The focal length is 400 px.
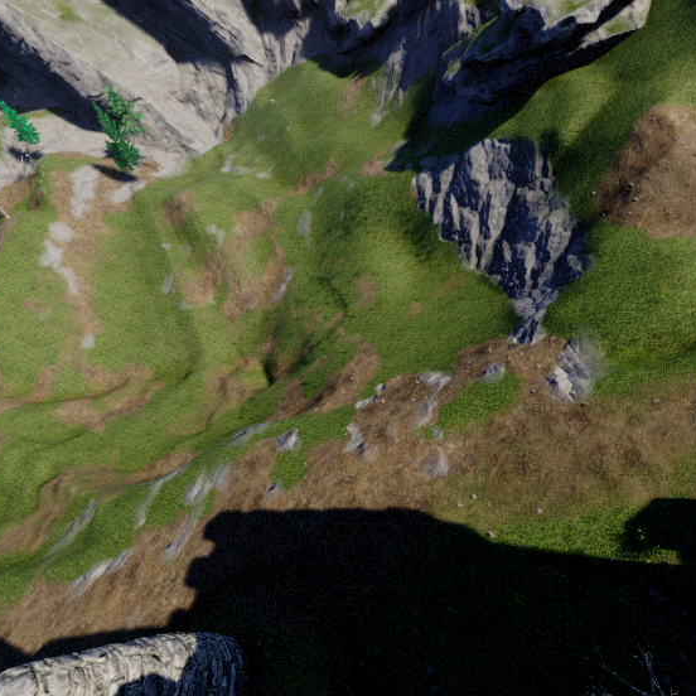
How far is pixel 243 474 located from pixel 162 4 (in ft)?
251

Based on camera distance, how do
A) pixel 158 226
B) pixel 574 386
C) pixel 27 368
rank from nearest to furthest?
1. pixel 574 386
2. pixel 27 368
3. pixel 158 226

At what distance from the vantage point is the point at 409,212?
4261cm

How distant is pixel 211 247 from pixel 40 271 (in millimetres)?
21672

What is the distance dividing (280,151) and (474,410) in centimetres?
5264

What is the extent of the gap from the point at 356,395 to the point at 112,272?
41.2m

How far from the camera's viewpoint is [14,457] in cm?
3436

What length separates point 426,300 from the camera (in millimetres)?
36405

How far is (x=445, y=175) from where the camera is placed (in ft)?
132

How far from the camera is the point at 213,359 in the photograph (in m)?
44.0

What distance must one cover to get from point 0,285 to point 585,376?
201 feet

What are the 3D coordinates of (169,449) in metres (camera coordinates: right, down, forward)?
(-15.60, 8.88, 34.23)

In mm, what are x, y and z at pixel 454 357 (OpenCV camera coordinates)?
(7358, 693, 28601)

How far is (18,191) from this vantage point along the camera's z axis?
57.8 m

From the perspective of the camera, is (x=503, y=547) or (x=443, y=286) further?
(x=443, y=286)

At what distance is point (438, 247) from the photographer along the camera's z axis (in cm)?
3961

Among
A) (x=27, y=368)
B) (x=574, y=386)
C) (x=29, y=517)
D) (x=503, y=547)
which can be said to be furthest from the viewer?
(x=27, y=368)

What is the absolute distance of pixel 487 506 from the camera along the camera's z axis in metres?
18.5

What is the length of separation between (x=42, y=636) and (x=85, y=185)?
2267 inches

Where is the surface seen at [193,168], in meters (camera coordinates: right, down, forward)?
(-25.01, -28.88, 64.11)

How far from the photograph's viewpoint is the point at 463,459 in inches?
815

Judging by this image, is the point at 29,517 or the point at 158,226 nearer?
the point at 29,517
